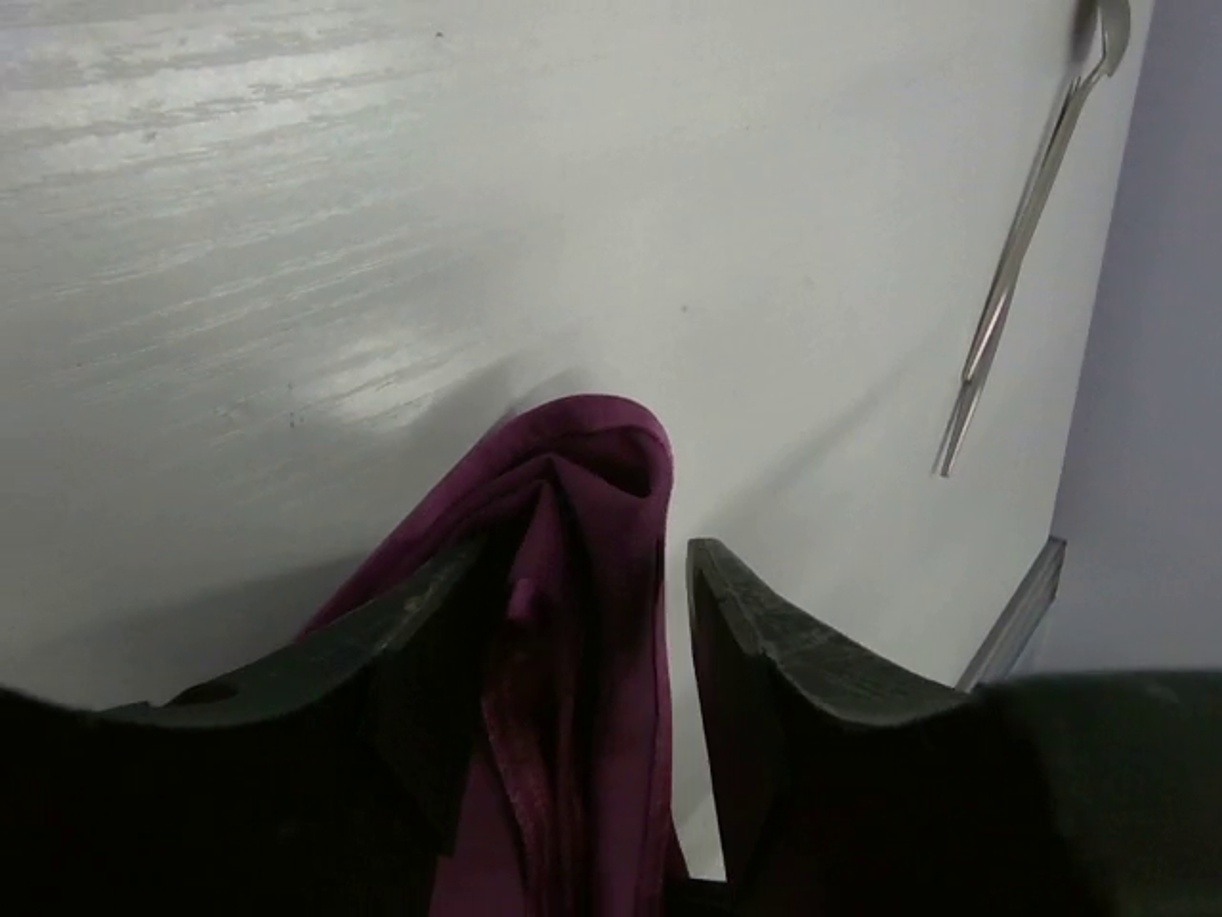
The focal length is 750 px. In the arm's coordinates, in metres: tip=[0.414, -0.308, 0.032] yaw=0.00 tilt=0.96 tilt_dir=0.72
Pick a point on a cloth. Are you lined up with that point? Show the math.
Cloth: pixel (566, 831)
Where the gripper would land if it went straight down: (587, 550)
Offset right in the image ≈ -0.004 m
Offset up in the image ≈ -0.071 m
Image right, in the arm's axes = (cos(yaw), sin(yaw)) = (cos(0.00), sin(0.00)) = (1.000, 0.000)
Image up, in the arm's axes = (-sin(yaw), cos(yaw)) = (0.000, 1.000)
Move = offset right * image right + offset up * image up = -0.004 * (1.000, 0.000) + (-0.071) * (0.000, 1.000) = (-0.004, -0.071) m
Target = tip + move = (0.414, -0.308) + (-0.004, -0.071) = (0.410, -0.379) m
Length of the move = sqrt((-0.004)^2 + (-0.071)^2) = 0.071 m
Lined up (within 0.02 m)? 0.071 >= 0.02, so no
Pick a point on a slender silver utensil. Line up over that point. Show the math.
Slender silver utensil: pixel (1007, 268)
Where the gripper would land if it went straight down: (587, 550)
Offset right in the image ≈ 0.311 m
Offset up in the image ≈ 0.040 m
Image right, in the arm's axes = (cos(yaw), sin(yaw)) = (cos(0.00), sin(0.00)) = (1.000, 0.000)
Image up, in the arm's axes = (-sin(yaw), cos(yaw)) = (0.000, 1.000)
Move = offset right * image right + offset up * image up = 0.311 * (1.000, 0.000) + 0.040 * (0.000, 1.000) = (0.311, 0.040) m
Target = tip + move = (0.414, -0.308) + (0.311, 0.040) = (0.725, -0.268) m
Length of the move = sqrt(0.311^2 + 0.040^2) = 0.314 m
Lined up already (within 0.02 m)? 0.314 >= 0.02, so no
